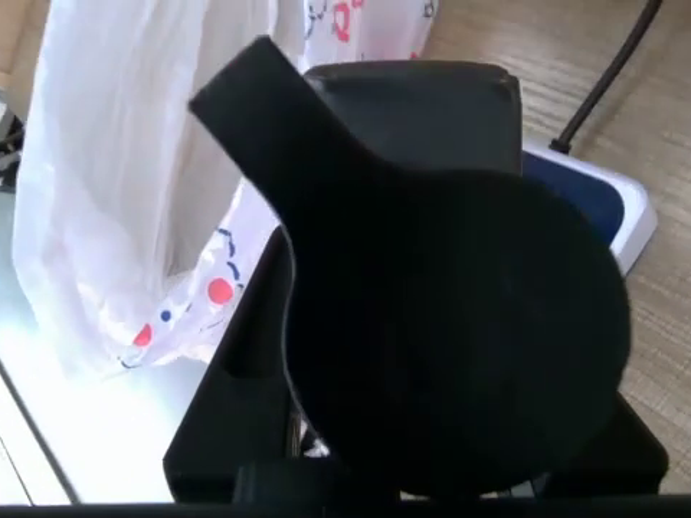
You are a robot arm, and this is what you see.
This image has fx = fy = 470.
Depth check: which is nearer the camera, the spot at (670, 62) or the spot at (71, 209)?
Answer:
The spot at (670, 62).
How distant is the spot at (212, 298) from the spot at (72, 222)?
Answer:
13.7 cm.
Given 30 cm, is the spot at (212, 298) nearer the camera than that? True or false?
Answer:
True.
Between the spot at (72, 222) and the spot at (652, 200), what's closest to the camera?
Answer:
The spot at (652, 200).
